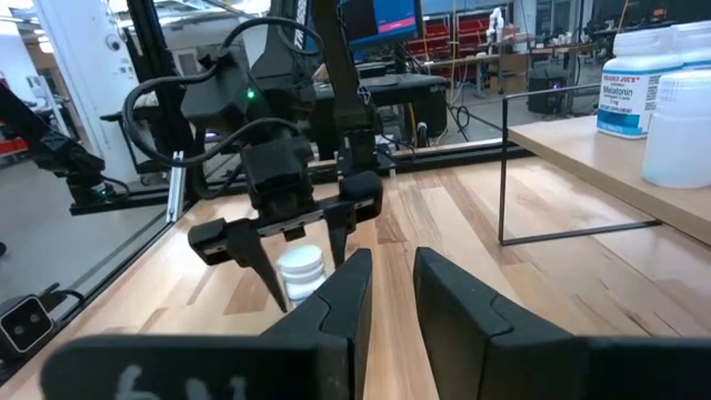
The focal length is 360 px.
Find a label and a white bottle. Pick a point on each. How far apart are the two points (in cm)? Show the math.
Label: at (628, 90), depth: about 28.2 cm
White bottle: at (300, 262), depth: about 31.4 cm
Offset in the image plane: about 29.8 cm
Depth offset = 31.4 - 28.2 = 3.2 cm
Straight-line distance = sqrt(offset in the image plane^2 + depth offset^2) = sqrt(29.8^2 + 3.2^2) = 30.0 cm
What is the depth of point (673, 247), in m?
0.40
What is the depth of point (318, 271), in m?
0.32
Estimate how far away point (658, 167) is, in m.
0.21
